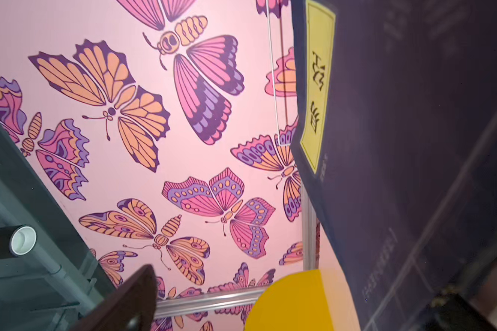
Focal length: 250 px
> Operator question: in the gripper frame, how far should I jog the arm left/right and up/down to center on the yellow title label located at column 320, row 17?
It's 0.017 m to the right and 0.081 m up in the gripper's frame.
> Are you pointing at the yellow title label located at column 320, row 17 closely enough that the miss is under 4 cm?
no
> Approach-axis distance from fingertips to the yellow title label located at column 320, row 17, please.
0.065 m or so.
